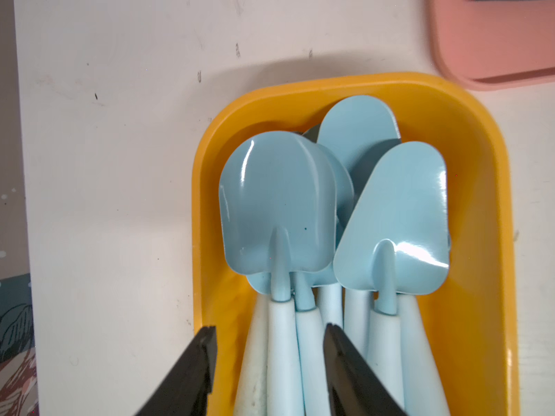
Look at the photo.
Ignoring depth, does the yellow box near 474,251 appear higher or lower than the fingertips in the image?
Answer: Higher.
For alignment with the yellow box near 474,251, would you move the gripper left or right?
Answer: Right.
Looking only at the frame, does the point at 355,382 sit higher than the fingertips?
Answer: No.
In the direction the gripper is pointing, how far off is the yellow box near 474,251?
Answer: 1.6 in.
